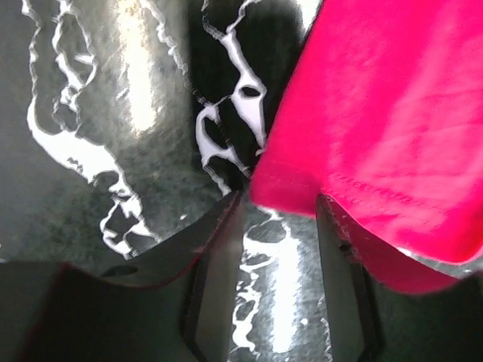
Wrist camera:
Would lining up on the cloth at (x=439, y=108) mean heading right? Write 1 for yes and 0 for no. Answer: 1
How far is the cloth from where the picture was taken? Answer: approximately 14.1 cm
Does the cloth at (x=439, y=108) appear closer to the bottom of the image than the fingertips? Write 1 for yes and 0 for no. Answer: 0
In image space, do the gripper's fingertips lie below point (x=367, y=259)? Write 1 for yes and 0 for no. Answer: 0
